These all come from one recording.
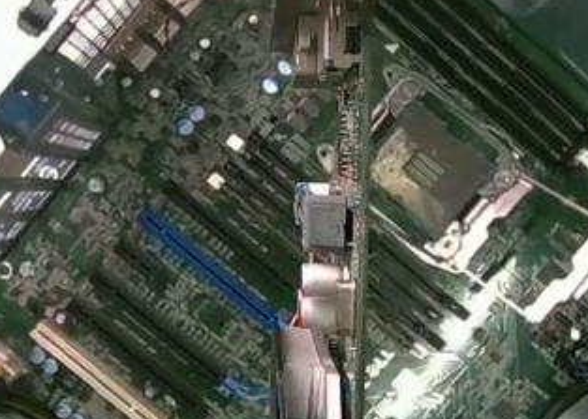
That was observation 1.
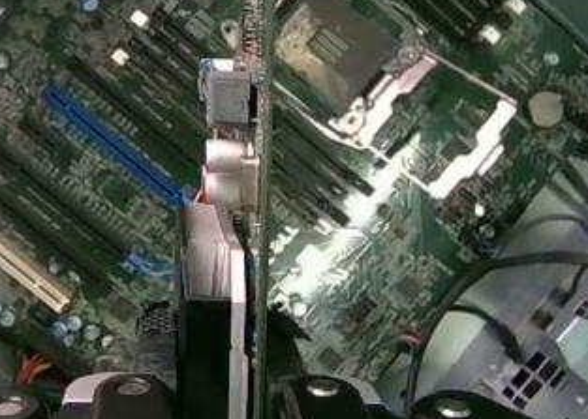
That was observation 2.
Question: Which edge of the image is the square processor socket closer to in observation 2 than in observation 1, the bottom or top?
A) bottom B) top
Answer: B

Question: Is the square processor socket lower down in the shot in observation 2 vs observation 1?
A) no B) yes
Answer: A

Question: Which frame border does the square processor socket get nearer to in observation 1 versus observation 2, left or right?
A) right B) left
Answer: A

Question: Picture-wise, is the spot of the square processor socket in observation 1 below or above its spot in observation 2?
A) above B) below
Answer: B

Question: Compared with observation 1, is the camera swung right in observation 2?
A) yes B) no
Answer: A

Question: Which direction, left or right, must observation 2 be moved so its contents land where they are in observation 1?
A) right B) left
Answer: A

